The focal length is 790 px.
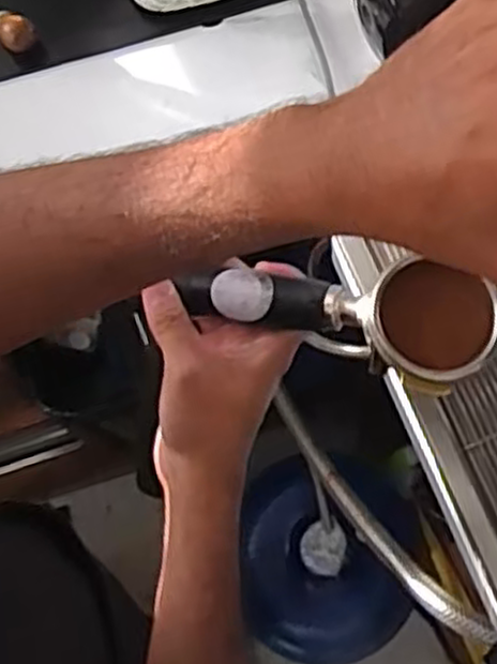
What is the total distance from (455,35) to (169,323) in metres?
0.246

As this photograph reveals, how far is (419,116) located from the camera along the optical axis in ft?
0.847

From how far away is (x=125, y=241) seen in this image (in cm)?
29.6

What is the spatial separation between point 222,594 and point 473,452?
19.8cm

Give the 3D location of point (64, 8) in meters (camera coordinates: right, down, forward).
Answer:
(-0.223, -0.393, 0.920)

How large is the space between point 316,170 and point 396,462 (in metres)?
0.918

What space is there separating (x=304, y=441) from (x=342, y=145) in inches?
20.16

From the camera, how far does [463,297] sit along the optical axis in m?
0.414

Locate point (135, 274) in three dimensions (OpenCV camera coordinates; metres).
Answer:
(-0.044, -0.024, 0.314)

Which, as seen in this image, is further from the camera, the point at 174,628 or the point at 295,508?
the point at 295,508

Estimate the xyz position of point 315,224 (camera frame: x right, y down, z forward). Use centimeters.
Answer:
(2.4, -4.0, 28.4)

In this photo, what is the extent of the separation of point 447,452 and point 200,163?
0.350 m

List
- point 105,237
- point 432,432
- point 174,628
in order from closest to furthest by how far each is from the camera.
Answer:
point 105,237
point 174,628
point 432,432

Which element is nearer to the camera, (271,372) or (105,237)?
(105,237)

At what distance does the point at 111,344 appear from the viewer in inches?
41.88

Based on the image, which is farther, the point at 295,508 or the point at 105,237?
the point at 295,508

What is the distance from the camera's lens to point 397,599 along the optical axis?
3.386ft

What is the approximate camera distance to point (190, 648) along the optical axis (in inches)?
16.78

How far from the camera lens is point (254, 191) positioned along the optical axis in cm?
28.2

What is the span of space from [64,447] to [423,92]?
1.166 m

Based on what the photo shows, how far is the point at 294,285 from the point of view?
1.484 ft

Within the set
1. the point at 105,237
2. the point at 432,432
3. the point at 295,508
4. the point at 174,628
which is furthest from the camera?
the point at 295,508

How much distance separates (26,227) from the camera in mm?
298
